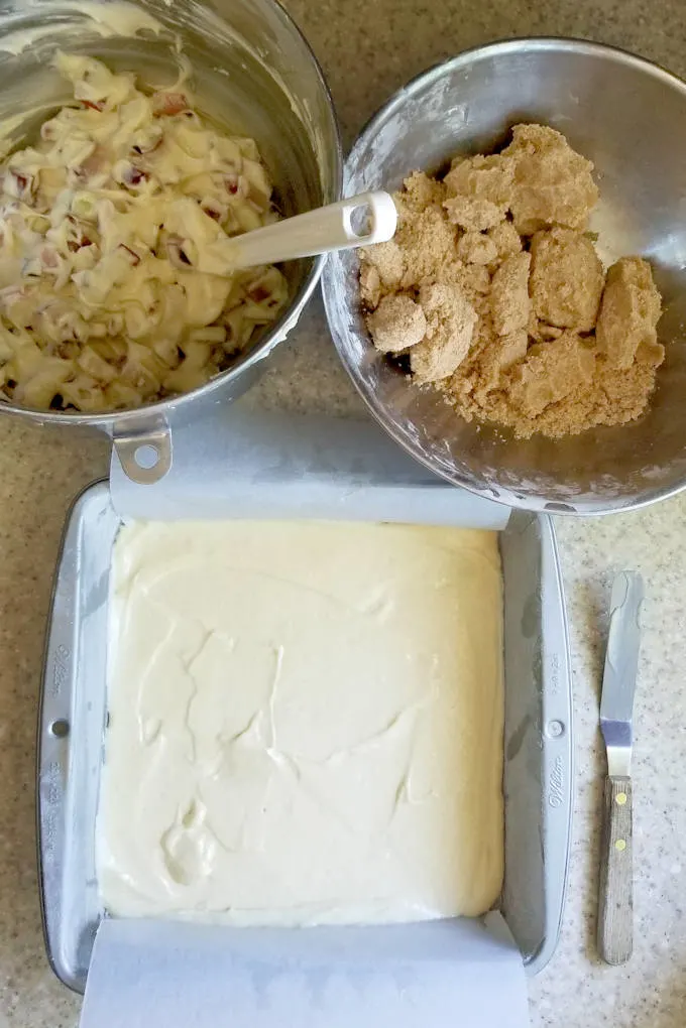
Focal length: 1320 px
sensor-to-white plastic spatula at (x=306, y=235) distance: 573 mm
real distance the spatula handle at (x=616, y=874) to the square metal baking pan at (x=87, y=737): 296 mm
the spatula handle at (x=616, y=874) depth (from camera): 721 mm
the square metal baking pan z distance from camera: 683 mm
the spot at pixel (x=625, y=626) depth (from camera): 728 mm
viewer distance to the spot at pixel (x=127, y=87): 673 mm
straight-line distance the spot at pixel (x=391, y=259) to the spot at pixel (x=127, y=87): 163 mm
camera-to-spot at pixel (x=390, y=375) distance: 679 mm
